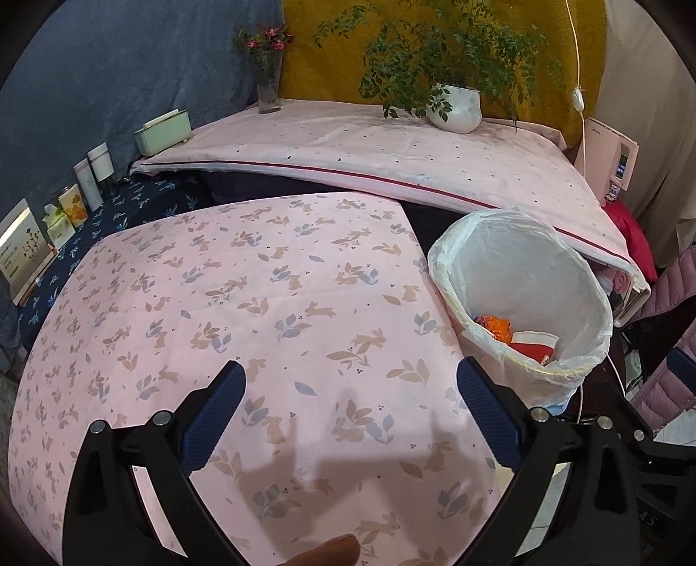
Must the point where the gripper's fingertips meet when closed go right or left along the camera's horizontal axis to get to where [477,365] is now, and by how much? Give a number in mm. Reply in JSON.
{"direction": "right", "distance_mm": 53}

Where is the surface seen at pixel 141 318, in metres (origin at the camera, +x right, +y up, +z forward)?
(-0.247, -0.043, 0.247)

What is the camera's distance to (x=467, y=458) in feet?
0.491

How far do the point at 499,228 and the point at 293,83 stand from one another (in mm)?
1115

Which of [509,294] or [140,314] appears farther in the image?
[509,294]

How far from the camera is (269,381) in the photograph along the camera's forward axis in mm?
203

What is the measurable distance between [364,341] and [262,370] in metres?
0.092

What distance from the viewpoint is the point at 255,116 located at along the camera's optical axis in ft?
2.898

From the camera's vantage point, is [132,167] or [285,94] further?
[285,94]

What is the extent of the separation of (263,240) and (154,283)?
0.165 m

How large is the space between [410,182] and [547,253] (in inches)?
9.43

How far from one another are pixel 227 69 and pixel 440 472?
1358mm

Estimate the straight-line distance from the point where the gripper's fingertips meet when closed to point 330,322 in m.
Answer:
0.115

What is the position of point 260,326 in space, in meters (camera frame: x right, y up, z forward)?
(-0.084, -0.042, 0.243)

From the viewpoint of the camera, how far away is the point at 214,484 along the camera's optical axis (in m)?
0.138

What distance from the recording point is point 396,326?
237 millimetres

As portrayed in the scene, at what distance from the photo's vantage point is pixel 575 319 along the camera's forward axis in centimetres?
27.8

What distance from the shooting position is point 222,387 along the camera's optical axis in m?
0.088

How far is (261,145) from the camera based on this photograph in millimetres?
494

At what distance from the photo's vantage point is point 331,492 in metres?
0.142

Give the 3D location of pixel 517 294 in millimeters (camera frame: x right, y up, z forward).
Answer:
(285, -19, 389)

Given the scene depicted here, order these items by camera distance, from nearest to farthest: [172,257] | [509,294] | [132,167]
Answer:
1. [172,257]
2. [509,294]
3. [132,167]

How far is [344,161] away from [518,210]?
0.287m

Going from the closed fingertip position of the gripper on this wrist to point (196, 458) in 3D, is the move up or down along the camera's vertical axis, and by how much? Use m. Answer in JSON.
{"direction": "down", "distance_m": 0.021}

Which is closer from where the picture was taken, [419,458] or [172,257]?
[419,458]

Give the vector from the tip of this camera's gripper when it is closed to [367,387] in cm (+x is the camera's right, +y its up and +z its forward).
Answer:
(1.5, -4.8, 6.8)

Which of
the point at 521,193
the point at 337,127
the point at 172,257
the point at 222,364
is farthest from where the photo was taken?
the point at 337,127
